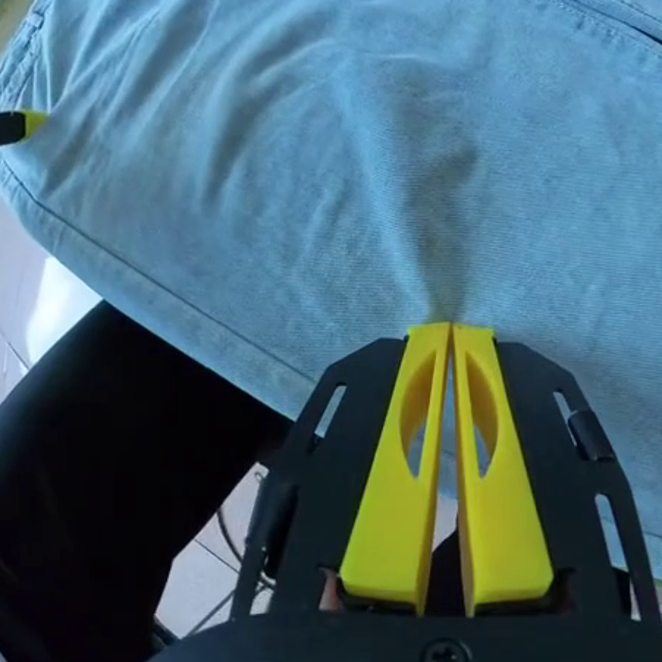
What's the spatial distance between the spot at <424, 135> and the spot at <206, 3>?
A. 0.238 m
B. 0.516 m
A
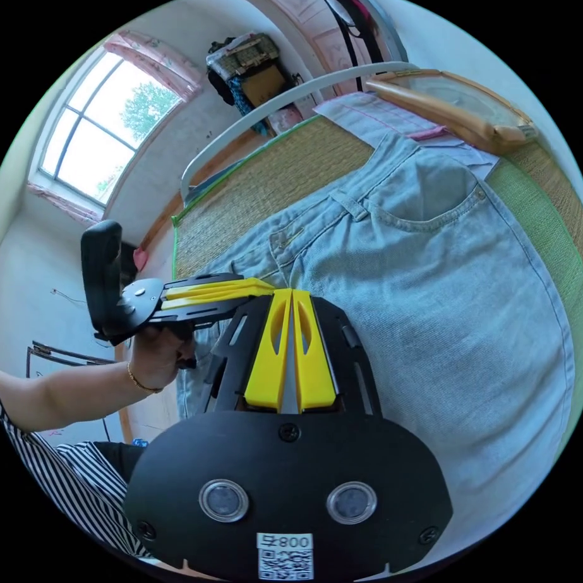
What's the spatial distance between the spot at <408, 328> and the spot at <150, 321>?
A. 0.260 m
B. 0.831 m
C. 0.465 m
A
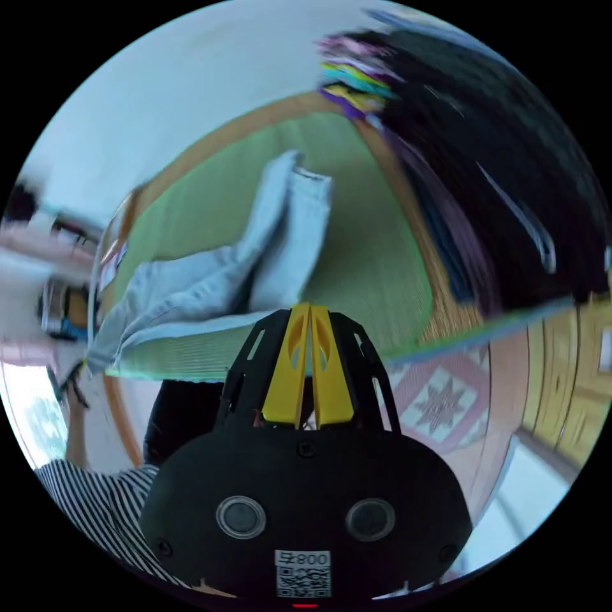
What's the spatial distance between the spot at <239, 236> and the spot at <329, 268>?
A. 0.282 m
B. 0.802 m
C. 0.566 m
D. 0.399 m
A
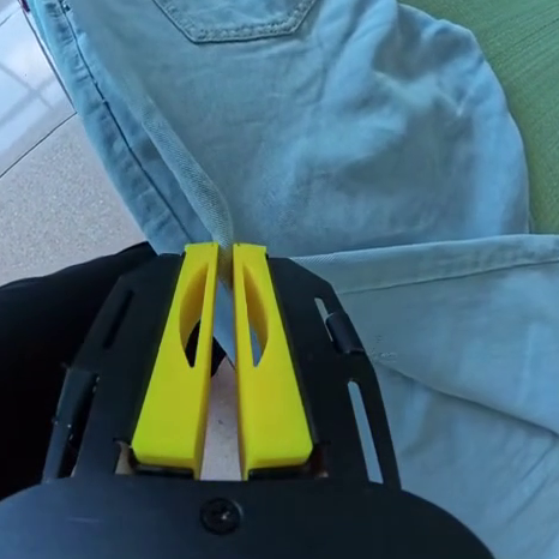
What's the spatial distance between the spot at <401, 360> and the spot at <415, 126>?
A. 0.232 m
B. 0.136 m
A
